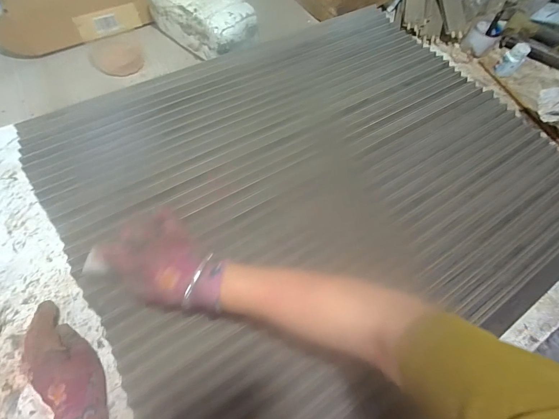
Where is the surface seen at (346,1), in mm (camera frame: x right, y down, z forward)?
(170, -527, 698)

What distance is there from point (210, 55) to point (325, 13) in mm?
338

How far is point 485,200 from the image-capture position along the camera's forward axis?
19.99 inches

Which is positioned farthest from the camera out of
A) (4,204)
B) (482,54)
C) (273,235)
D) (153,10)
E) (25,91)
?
(482,54)

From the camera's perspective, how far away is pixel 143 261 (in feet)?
1.051

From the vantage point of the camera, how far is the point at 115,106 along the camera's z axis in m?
0.504

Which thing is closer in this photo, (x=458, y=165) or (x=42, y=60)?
(x=458, y=165)

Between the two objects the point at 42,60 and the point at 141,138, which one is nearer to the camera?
the point at 141,138

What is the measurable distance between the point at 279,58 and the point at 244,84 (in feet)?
0.390

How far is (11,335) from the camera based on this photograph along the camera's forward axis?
1.301 feet

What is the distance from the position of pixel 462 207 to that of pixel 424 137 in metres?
0.155

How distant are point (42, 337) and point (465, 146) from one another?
30.05 inches

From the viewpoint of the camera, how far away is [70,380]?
1.079 ft

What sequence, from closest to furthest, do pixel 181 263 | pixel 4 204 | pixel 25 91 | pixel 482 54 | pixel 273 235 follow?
pixel 181 263 < pixel 273 235 < pixel 4 204 < pixel 25 91 < pixel 482 54

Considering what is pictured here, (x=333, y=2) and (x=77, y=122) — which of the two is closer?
(x=77, y=122)

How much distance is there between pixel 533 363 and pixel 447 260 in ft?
0.905

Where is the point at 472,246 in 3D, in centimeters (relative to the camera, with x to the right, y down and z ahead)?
(32.5, 6.3, 46.2)

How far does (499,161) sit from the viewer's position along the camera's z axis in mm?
544

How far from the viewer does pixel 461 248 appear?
1.510 feet

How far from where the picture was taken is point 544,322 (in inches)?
17.64

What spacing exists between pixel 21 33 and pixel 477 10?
3.837 ft

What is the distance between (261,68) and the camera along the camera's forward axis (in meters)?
0.588

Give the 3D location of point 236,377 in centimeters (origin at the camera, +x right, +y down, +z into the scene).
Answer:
(-5.4, 21.2, 34.7)
